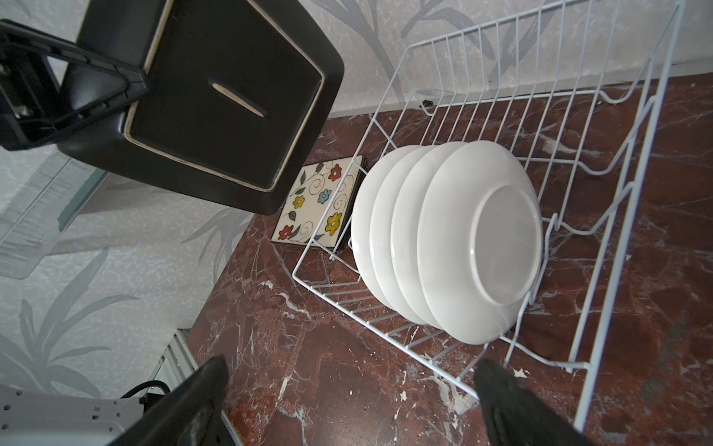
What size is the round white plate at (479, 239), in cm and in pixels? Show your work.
True span ≈ 18.7 cm
Edges: (476, 343), (482, 141)
Span in the image = √((482 − 476)² + (343 − 141)²) = 202 px
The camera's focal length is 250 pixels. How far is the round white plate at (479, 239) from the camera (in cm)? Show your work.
Depth = focal length × true span ÷ span in the image = 250 × 18.7 ÷ 202 = 23.1 cm
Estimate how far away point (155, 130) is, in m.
0.20
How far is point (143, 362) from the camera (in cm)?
68.9
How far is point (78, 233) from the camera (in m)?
0.55
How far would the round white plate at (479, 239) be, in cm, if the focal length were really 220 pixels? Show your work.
Depth = focal length × true span ÷ span in the image = 220 × 18.7 ÷ 202 = 20.4 cm
